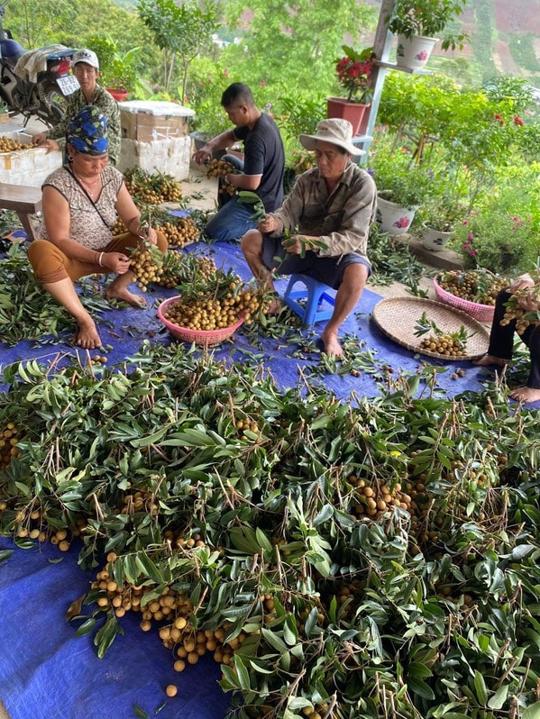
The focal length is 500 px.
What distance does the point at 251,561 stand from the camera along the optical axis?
4.43 ft

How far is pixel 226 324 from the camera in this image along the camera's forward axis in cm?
276

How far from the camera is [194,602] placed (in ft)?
4.20

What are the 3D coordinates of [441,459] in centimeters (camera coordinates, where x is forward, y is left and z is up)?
(159, -55, -32)

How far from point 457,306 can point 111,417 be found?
2.71 metres

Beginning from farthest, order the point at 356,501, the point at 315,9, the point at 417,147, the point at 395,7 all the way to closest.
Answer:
the point at 315,9 > the point at 417,147 > the point at 395,7 > the point at 356,501

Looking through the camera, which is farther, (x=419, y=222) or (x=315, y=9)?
(x=315, y=9)

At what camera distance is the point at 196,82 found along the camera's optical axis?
26.1ft

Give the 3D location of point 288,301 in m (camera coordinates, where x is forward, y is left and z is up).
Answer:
(3.31, -0.12, 0.38)

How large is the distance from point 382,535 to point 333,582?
0.21m

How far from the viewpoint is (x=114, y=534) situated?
146cm

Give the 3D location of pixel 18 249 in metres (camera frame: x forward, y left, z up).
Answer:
(3.13, 1.57, 0.69)

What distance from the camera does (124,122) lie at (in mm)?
5063

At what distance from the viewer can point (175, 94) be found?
7978 millimetres

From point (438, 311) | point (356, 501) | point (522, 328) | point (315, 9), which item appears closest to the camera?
point (356, 501)

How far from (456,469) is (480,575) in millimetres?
339

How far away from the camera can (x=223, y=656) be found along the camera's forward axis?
4.39 ft

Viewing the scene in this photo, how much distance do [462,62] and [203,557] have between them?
876 cm

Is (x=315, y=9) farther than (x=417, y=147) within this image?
Yes

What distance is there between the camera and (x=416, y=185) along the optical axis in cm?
464

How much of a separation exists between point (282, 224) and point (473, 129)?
101 inches

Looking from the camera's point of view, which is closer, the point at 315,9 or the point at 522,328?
the point at 522,328

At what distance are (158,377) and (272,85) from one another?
36.5 ft
